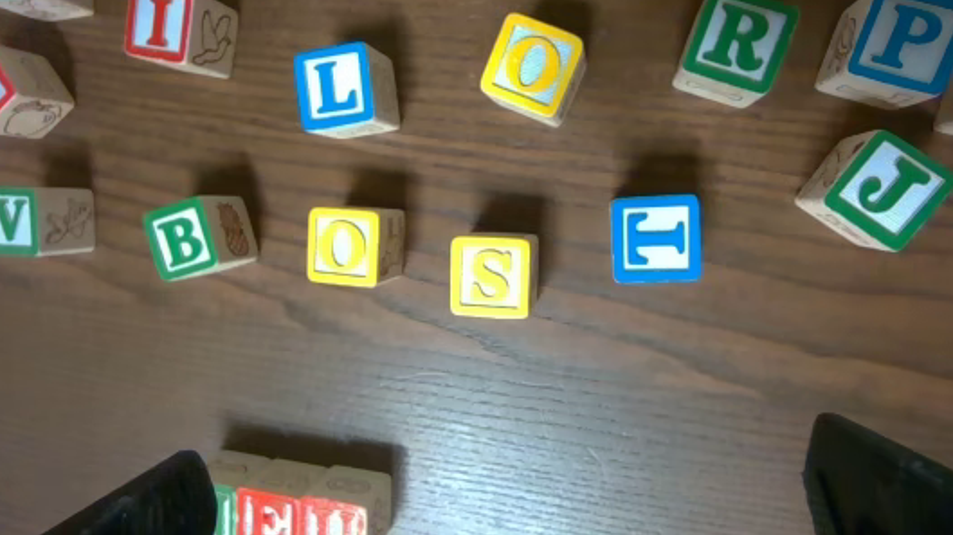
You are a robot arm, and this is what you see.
What's the forward offset of the wooden block at pixel (878, 190) from the fingertips along the tool axis in cm?
11.4 cm
What's the forward offset of the yellow cube at pixel (492, 256) from the fingertips along the tool axis in cm?
12.9 cm
What's the forward offset of the wooden cube at pixel (4, 85) from the fingertips along the tool axis in cm?
19.0 cm
